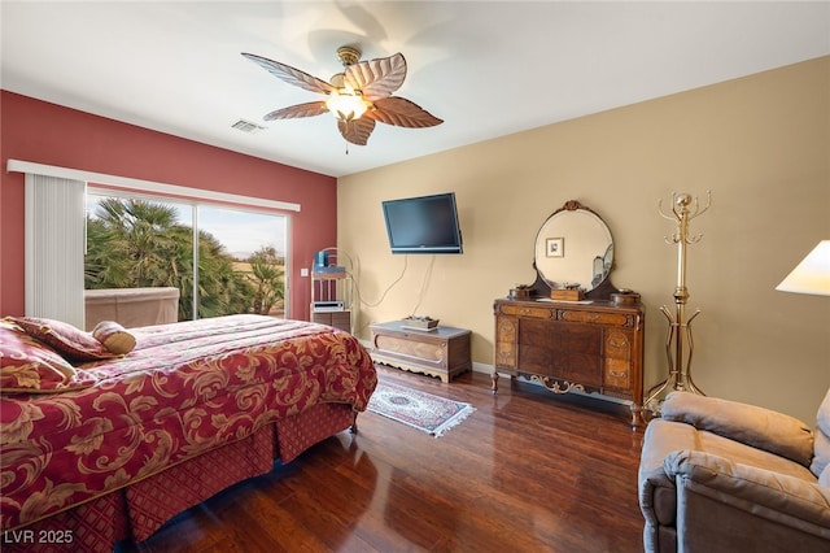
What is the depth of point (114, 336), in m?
1.895
